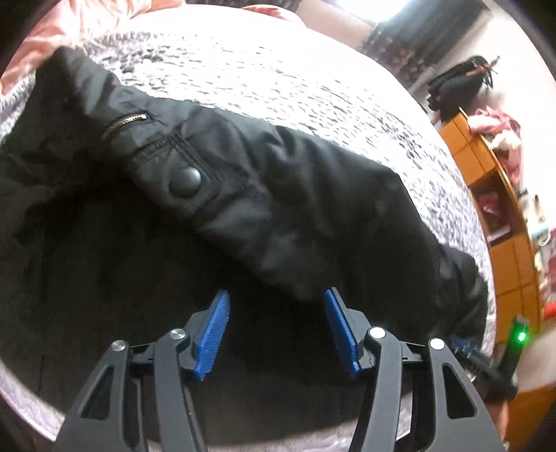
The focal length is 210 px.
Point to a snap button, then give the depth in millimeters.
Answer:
(184, 182), 111 millimeters

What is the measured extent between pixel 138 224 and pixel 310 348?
17.0cm

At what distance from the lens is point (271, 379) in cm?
13.9

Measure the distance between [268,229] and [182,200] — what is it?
54 millimetres

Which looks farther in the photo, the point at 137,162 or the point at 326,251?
the point at 326,251

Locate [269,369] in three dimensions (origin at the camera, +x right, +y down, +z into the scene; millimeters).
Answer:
(-6, 103, 142)

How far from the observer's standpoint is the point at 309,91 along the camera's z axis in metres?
0.317

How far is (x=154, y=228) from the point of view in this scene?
14.4 centimetres

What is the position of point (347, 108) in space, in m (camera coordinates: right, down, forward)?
(0.134, -0.245, 0.342)

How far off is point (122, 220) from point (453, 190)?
69.0 centimetres

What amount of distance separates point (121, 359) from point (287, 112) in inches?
12.26

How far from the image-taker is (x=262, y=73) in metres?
0.296

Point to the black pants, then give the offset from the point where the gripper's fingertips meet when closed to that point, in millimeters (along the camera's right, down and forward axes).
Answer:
[243,208], offset (-20, -51, -6)

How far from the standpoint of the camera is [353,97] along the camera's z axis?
0.387 metres

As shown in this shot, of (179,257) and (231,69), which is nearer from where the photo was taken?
(179,257)

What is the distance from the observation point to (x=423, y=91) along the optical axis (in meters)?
1.991

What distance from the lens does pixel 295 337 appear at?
0.515 ft

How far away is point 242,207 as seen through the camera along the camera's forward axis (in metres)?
0.125

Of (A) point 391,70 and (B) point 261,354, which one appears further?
(A) point 391,70

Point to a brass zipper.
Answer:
(122,123)
